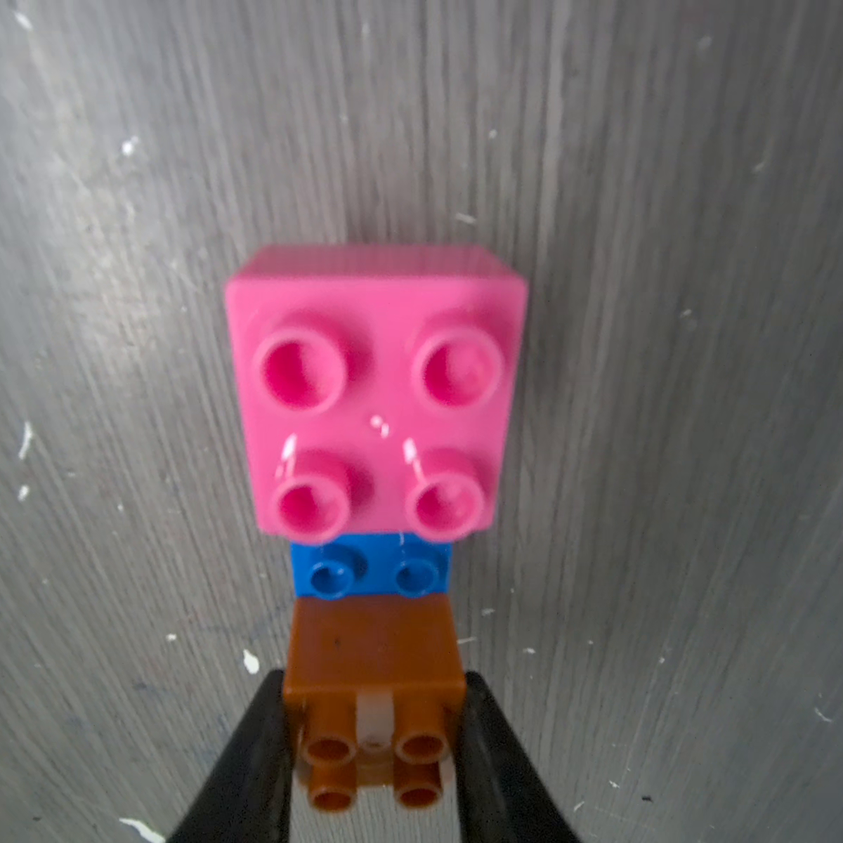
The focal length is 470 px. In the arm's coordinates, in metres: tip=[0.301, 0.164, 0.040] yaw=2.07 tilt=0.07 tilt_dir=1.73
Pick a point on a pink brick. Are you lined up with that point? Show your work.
Pink brick: at (390, 419)
Where the gripper would land: (395, 693)
Offset right in the image ~ -0.001 m
Offset up in the image ~ 0.062 m
Image right, in the arm's axes = (cos(yaw), sin(yaw)) = (cos(2.07), sin(2.07)) = (-0.479, 0.878)
Image up, in the arm's axes = (-sin(yaw), cos(yaw)) = (-0.878, -0.479)
Move = offset right * image right + offset up * image up = -0.001 * (-0.479, 0.878) + 0.062 * (-0.878, -0.479) = (-0.054, -0.031) m
Goal = tip + move = (0.301, 0.164) + (-0.054, -0.031) = (0.247, 0.133) m
Distance to move = sqrt((-0.054)**2 + (-0.031)**2) = 0.062 m
Lined up (within 0.02 m)? 0.062 >= 0.02, so no
